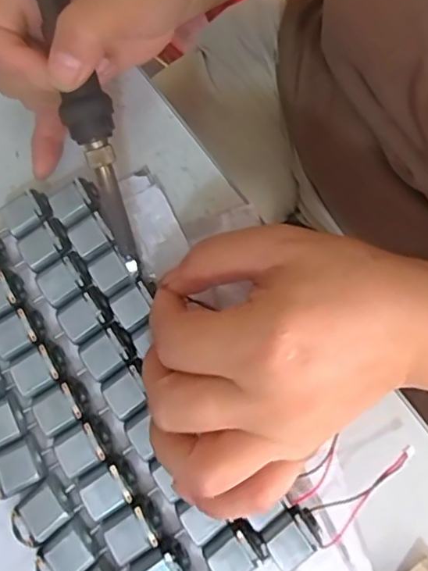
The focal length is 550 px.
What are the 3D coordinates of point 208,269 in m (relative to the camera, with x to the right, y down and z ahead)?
(-0.003, -0.008, 0.235)

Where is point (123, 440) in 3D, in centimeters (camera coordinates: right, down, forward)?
(-4.1, 6.5, 27.2)

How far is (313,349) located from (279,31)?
296 millimetres

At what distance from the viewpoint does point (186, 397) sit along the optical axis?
0.219m

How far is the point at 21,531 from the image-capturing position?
0.861ft

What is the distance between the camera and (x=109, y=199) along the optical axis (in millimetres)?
245

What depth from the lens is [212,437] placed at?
0.224m

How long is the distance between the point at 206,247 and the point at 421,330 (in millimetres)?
91

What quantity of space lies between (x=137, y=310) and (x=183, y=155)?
0.083 m

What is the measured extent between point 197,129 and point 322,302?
233 millimetres

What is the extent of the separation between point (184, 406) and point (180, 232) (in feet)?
0.305

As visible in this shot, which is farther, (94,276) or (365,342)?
(94,276)

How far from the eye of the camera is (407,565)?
0.283m

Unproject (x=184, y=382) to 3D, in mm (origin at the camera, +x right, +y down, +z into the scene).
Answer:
(-11, 33, 221)

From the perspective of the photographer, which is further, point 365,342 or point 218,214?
point 218,214

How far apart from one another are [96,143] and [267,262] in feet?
0.290

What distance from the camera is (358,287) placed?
218 mm

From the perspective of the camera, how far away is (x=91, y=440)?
26.4 cm

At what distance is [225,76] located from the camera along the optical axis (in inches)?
15.96

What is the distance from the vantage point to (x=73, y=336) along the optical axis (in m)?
0.267
